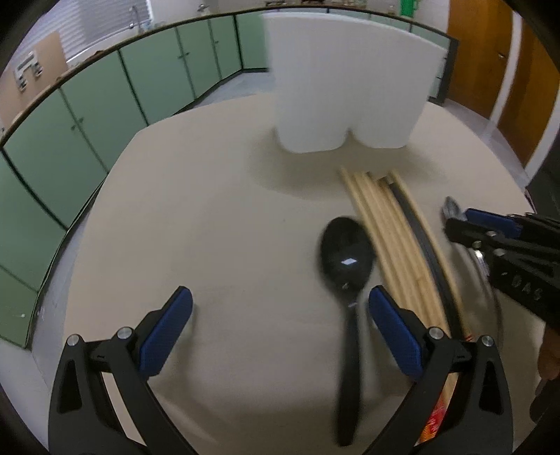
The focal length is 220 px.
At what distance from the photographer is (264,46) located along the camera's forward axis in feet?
5.127

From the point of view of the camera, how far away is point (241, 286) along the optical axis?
123mm

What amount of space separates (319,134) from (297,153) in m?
0.029

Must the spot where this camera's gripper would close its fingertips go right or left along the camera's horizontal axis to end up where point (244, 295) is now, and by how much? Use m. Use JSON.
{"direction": "left", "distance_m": 0.021}

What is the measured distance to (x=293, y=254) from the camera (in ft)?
0.431

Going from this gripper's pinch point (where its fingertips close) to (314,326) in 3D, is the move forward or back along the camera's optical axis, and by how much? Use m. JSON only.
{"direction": "back", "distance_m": 0.023}

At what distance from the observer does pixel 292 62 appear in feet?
0.343

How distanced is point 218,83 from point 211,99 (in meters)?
0.316

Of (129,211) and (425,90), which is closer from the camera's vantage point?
(425,90)

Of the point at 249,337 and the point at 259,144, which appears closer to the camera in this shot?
the point at 249,337

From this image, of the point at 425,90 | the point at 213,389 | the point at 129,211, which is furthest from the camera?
the point at 129,211

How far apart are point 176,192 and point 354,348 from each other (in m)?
0.176

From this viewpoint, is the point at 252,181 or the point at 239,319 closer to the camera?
the point at 239,319

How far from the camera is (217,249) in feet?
0.450

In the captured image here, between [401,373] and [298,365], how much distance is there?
60 millimetres

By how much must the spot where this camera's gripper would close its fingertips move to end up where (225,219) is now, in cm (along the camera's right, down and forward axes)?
(-3.9, -4.2, 1.9)

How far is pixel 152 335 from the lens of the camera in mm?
67

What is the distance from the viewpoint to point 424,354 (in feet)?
0.187

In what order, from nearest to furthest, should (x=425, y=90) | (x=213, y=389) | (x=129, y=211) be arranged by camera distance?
(x=213, y=389), (x=425, y=90), (x=129, y=211)

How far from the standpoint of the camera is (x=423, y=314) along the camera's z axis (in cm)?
10.1

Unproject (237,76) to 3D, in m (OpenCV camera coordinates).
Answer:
(-0.458, -1.613, 1.810)

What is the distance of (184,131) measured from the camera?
0.225m

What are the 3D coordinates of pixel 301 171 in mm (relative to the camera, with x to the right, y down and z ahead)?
(16, -48, 170)

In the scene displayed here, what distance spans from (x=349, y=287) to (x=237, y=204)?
0.096 meters

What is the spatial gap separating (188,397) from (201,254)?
0.307 feet

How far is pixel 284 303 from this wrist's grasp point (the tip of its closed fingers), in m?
0.016

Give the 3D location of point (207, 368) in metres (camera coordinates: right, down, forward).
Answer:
(-0.041, 0.077, 0.096)
